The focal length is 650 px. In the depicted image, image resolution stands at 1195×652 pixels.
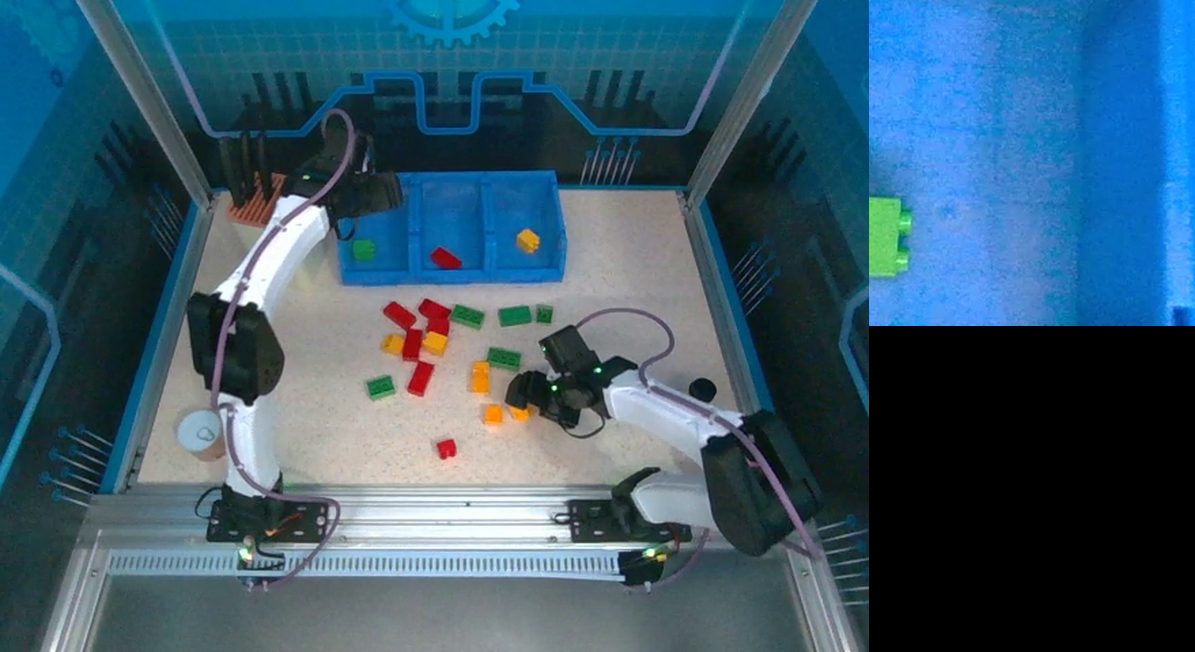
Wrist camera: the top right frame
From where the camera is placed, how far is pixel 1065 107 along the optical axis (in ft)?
1.096

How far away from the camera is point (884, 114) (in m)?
0.318

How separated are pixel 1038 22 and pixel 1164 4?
0.116m

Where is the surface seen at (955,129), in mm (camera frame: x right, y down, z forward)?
(-37, -17, 322)

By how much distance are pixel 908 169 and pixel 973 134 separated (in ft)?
0.116

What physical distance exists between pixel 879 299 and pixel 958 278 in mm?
36

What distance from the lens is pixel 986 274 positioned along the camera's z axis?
311 millimetres

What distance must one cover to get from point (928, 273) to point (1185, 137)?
0.468 feet

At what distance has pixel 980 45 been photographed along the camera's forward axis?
33.3 cm

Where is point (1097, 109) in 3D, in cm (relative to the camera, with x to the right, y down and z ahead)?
(3.1, -2.5, 30.5)

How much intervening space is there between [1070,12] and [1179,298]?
0.579 ft

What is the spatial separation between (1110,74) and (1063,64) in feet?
0.181

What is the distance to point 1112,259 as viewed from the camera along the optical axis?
267mm

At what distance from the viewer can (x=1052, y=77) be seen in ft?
1.102

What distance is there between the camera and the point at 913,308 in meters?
0.302

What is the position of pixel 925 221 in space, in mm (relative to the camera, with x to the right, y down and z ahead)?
(-49, 27, 311)

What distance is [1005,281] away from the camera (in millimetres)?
311

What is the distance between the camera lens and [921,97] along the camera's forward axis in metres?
0.322
